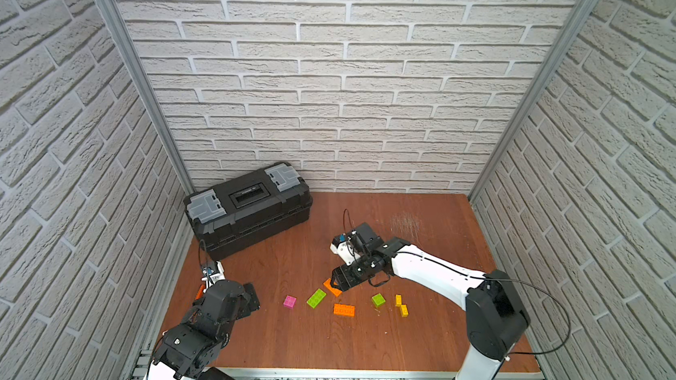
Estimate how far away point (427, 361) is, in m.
0.83
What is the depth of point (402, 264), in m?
0.61
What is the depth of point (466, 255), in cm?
106.1
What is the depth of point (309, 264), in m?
1.03
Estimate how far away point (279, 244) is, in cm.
107.9
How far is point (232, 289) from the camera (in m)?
0.56
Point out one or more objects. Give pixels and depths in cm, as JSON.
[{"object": "green square lego brick", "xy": [378, 300], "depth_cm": 92.7}, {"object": "black plastic toolbox", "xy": [228, 224], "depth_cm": 92.6}]
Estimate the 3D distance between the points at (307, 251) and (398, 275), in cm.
47.5
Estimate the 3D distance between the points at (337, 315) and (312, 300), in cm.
9.2
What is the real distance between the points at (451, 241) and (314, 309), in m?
0.58
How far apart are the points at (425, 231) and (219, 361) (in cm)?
83.1
